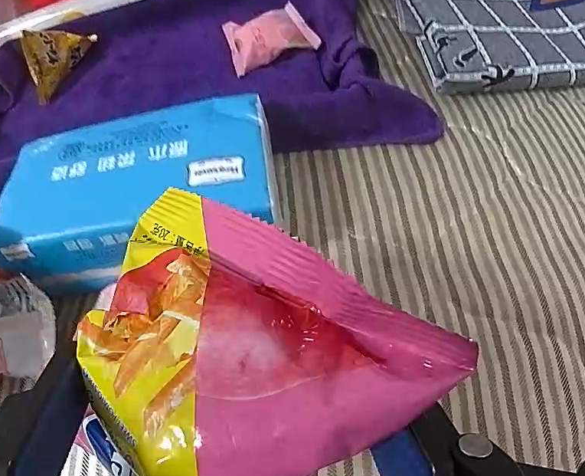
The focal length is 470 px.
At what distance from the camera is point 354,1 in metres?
0.384

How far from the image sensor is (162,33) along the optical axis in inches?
16.03

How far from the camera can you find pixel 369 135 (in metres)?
0.294

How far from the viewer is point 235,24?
35.5 centimetres

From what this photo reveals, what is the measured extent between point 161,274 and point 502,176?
0.239 m

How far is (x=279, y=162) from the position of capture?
0.298 m

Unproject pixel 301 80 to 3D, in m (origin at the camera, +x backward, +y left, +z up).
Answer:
(-0.330, -0.008, 0.114)

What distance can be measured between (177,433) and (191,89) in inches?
12.42

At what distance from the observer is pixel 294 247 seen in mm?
104

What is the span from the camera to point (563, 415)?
0.623ft

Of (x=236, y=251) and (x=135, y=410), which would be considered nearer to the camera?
(x=135, y=410)

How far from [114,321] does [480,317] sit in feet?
0.607

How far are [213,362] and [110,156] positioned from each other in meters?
0.180

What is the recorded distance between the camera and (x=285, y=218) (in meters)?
0.274

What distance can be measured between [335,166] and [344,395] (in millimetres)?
223

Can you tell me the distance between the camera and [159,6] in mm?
399

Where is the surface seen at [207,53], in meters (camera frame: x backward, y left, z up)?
(-0.376, 0.069, 0.157)

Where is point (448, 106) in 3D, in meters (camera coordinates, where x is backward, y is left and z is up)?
(-0.314, -0.113, 0.092)

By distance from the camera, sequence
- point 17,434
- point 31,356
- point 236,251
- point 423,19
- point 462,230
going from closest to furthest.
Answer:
point 17,434
point 236,251
point 31,356
point 462,230
point 423,19

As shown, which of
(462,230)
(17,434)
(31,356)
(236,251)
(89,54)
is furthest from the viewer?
(89,54)

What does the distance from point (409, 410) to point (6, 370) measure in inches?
8.79

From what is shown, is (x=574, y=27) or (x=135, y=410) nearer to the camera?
(x=135, y=410)

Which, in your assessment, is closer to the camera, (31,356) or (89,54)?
(31,356)
